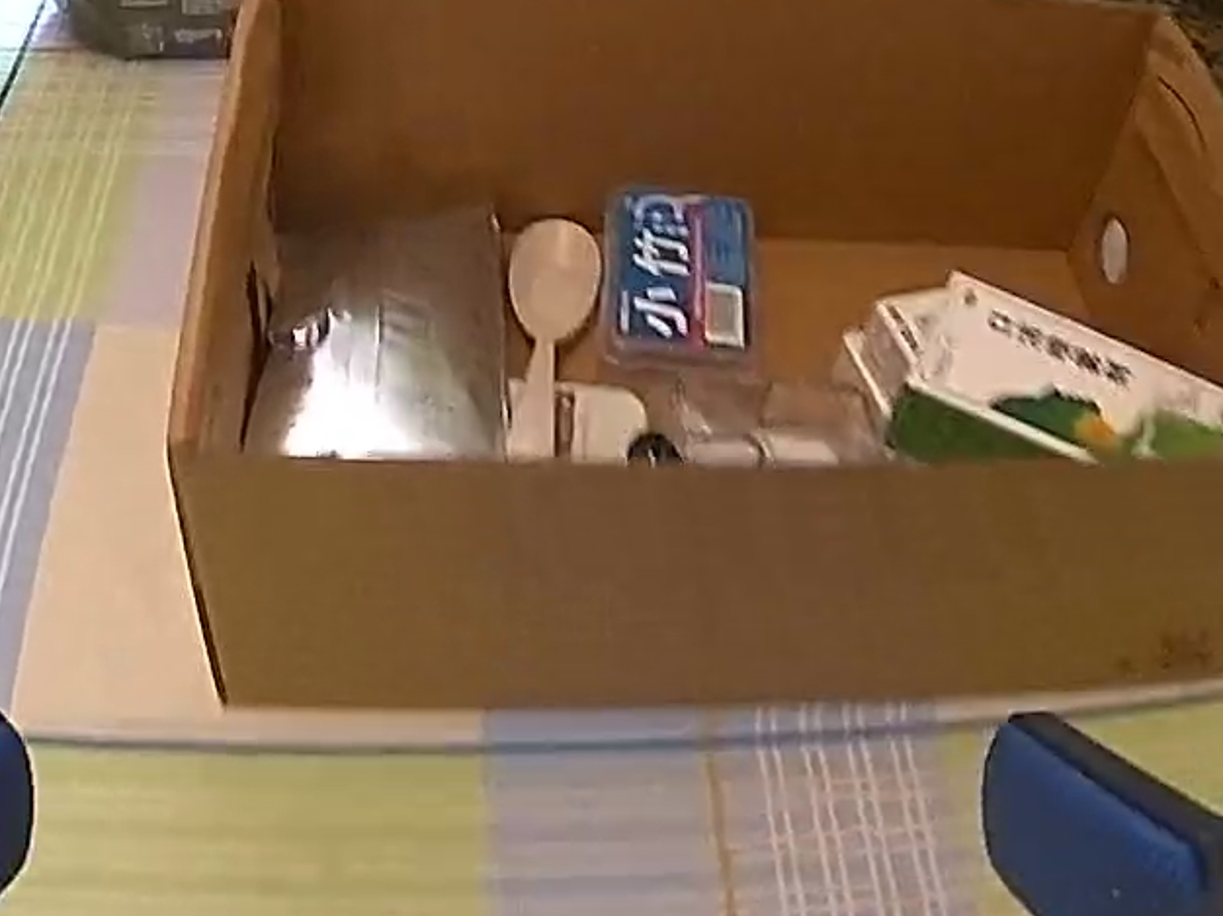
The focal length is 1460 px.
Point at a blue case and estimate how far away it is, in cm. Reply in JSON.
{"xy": [678, 299], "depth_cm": 50.3}
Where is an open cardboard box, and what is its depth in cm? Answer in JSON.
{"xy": [774, 563], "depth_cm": 36.9}
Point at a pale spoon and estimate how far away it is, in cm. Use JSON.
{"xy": [549, 299], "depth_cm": 52.0}
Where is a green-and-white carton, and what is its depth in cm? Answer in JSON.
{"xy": [1075, 401], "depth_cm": 41.9}
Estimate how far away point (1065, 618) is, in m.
0.405
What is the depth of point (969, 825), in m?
0.417
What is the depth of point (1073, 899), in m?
0.112
